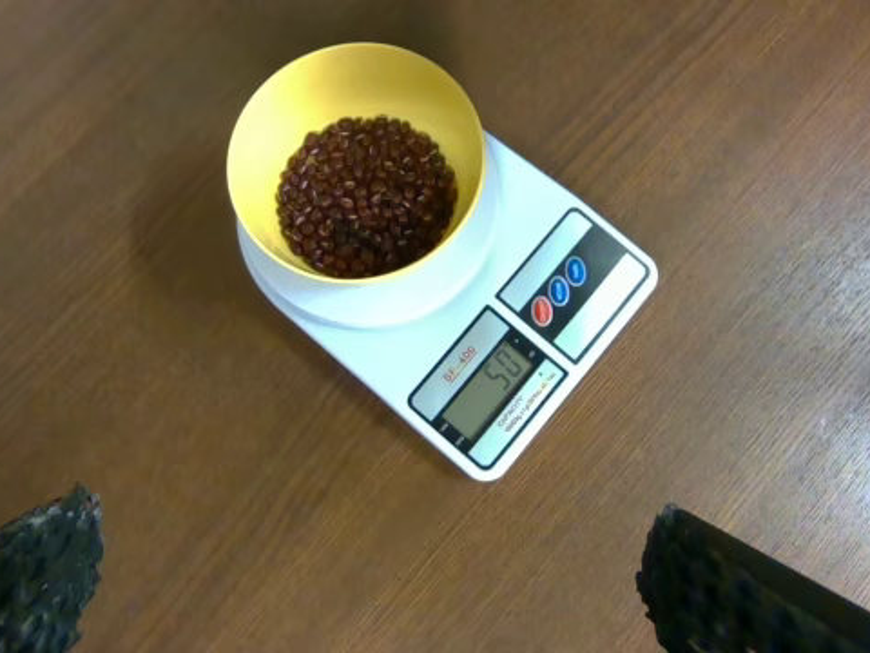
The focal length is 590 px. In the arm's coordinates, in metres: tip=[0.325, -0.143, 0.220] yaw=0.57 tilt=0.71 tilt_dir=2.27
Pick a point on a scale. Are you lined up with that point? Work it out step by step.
Scale: at (475, 338)
Spot straight below the gripper: (425, 495)
Gap right in the image ≈ 0.028 m
Gap up in the image ≈ 0.081 m
Image right, in the arm's axes = (cos(yaw), sin(yaw)) = (cos(0.57), sin(0.57)) = (0.842, 0.540)
Image up, in the arm's axes = (-sin(yaw), cos(yaw)) = (-0.540, 0.842)
Move = gap right * image right + gap up * image up = 0.028 * (0.842, 0.540) + 0.081 * (-0.540, 0.842) = (-0.020, 0.083) m
Target = tip + move = (0.325, -0.143) + (-0.020, 0.083) = (0.305, -0.060) m
Length of the move = sqrt((-0.020)^2 + 0.083^2) = 0.085 m
Lined up (within 0.02 m)? 0.085 >= 0.02, so no
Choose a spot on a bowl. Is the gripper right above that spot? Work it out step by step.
Bowl: at (367, 80)
Spot straight below the gripper: (425, 495)
Gap right in the image ≈ -0.024 m
Gap up in the image ≈ 0.203 m
Image right, in the arm's axes = (cos(yaw), sin(yaw)) = (cos(0.57), sin(0.57)) = (0.842, 0.540)
Image up, in the arm's axes = (-sin(yaw), cos(yaw)) = (-0.540, 0.842)
Move = gap right * image right + gap up * image up = -0.024 * (0.842, 0.540) + 0.203 * (-0.540, 0.842) = (-0.130, 0.158) m
Target = tip + move = (0.325, -0.143) + (-0.130, 0.158) = (0.195, 0.015) m
Length of the move = sqrt((-0.130)^2 + 0.158^2) = 0.205 m
Lined up (within 0.02 m)? 0.205 >= 0.02, so no
